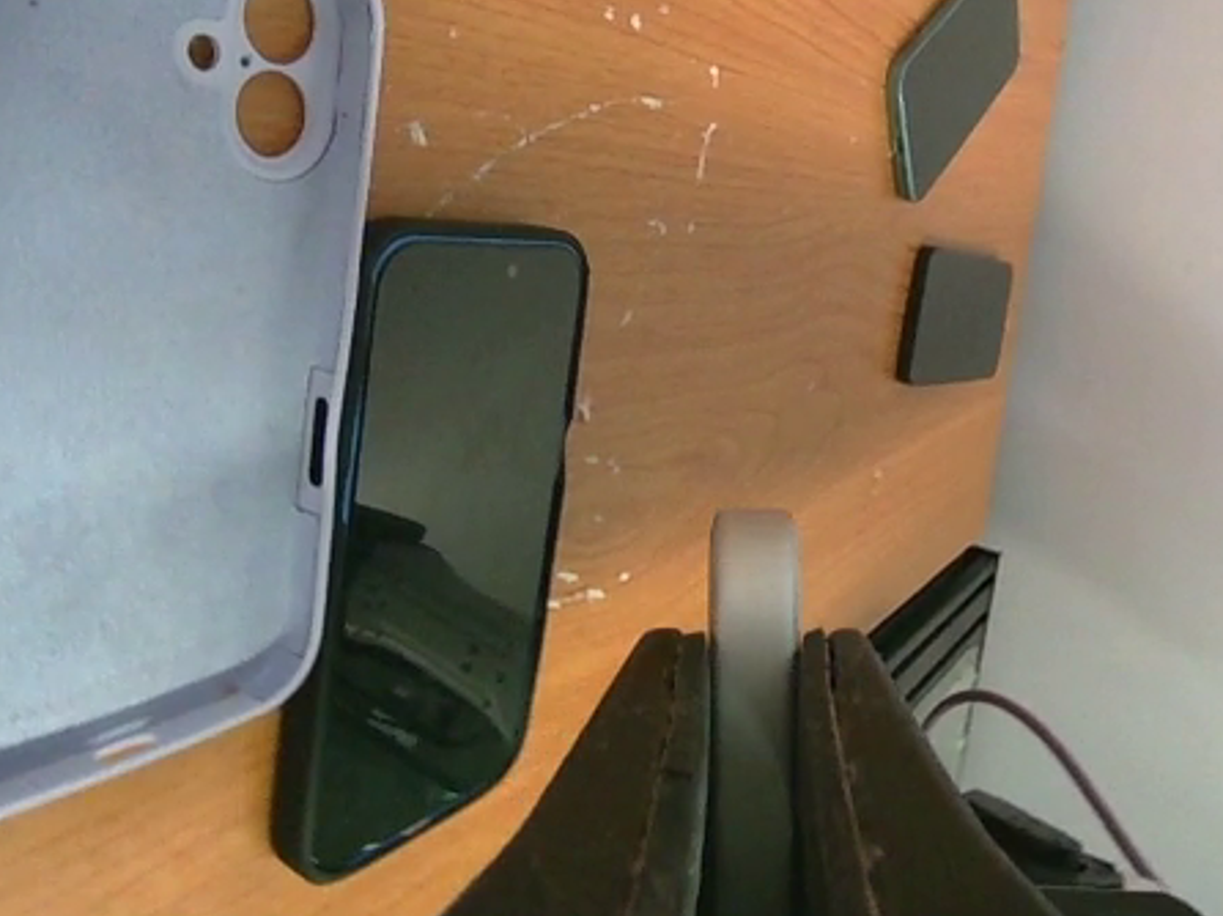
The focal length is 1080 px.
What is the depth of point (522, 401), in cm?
26.6
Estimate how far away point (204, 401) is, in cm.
19.9
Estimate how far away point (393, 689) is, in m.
0.246
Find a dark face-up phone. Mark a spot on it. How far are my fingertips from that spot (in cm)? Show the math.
Where the fingertips would meet: pixel (749, 695), depth ≈ 9.5 cm
Dark face-up phone: pixel (445, 549), depth ≈ 25.2 cm
Forward = object depth - fingertip depth = 25.2 - 9.5 = 15.7 cm
Right of the fingertips ≈ -6.9 cm
Down from the fingertips ≈ 2.3 cm
Straight-line distance = sqrt(forward^2 + right^2 + down^2) = sqrt(15.7^2 + (-6.9)^2 + 2.3^2) = 17.3 cm
